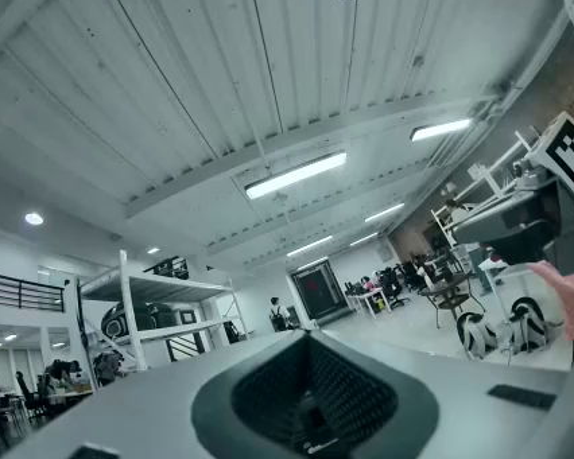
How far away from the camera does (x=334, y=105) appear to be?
1884 mm

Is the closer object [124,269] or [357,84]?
[124,269]

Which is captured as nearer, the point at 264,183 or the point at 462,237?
the point at 462,237

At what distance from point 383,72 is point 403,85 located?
0.403 metres

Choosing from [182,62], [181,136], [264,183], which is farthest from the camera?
[264,183]

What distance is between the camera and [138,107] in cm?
122.4

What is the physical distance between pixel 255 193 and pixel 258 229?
1.697m

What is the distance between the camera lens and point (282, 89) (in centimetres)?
156.4

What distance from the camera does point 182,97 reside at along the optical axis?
1321 mm

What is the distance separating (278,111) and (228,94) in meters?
0.504

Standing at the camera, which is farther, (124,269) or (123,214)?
(123,214)

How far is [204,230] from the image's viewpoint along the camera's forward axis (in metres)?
3.339

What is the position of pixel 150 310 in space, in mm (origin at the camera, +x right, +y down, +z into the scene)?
(-1123, 654, 1435)

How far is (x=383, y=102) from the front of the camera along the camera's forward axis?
1.990 metres

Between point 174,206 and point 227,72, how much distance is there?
5.914 feet

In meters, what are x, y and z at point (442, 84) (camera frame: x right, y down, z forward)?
(1.946, -1.877, 1.833)

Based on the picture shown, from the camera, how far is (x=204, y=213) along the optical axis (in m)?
2.865

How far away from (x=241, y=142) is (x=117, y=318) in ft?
6.076

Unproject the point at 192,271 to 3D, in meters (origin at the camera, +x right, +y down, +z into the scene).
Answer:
(-1.591, 0.694, 3.212)

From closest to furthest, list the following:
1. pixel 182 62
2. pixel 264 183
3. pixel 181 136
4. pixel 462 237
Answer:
pixel 462 237
pixel 182 62
pixel 181 136
pixel 264 183

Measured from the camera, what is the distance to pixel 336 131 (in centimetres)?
196.7

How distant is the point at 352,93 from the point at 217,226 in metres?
2.779

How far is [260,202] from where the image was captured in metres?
3.156
